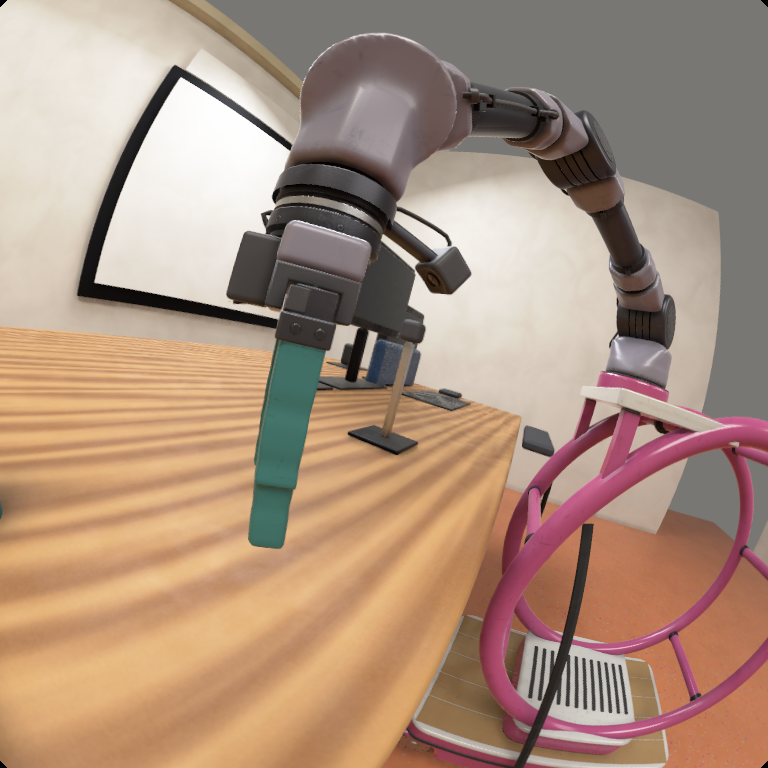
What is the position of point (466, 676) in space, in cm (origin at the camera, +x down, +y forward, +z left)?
(78.9, 60.3, -22.2)

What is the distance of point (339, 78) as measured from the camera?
115 millimetres

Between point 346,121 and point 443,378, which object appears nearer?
point 346,121

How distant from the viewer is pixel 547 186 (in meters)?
2.518

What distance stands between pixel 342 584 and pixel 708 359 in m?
3.437

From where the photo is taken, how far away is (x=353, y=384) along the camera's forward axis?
47.23 inches

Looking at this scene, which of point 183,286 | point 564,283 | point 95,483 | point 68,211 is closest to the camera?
point 95,483

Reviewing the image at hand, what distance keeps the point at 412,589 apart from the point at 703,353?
11.014 feet

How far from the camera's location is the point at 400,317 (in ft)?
4.583

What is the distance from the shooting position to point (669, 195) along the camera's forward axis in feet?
6.350

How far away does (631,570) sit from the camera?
147.8 cm

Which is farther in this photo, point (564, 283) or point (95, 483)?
point (564, 283)

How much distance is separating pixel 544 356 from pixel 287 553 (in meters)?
2.836

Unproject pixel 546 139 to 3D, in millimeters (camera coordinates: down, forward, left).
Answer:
(-268, 253, -178)

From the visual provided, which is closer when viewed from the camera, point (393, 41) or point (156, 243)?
point (393, 41)

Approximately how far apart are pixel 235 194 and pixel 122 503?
103.93 inches

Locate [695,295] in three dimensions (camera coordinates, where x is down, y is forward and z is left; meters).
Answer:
(-0.815, 1.924, -2.869)

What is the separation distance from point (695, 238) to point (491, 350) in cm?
250.1

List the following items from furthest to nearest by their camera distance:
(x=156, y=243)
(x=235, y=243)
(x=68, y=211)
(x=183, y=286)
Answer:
(x=235, y=243) > (x=183, y=286) > (x=156, y=243) > (x=68, y=211)

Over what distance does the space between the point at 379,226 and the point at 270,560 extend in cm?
24.8

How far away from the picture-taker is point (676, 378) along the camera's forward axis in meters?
2.054

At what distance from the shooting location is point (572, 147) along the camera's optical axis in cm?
27.7

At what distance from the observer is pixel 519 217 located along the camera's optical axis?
8.745 feet
